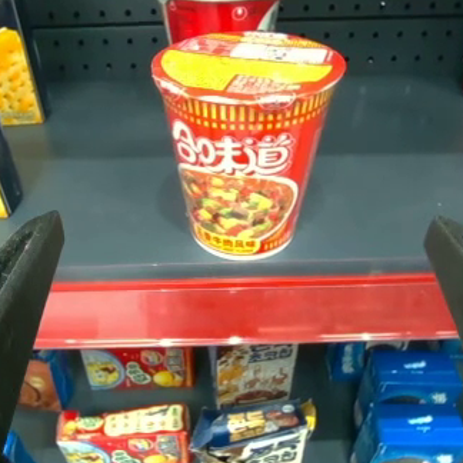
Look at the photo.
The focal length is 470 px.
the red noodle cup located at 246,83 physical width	7.0 centimeters
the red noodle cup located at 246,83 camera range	19.9 centimeters
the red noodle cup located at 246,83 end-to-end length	11.2 centimeters
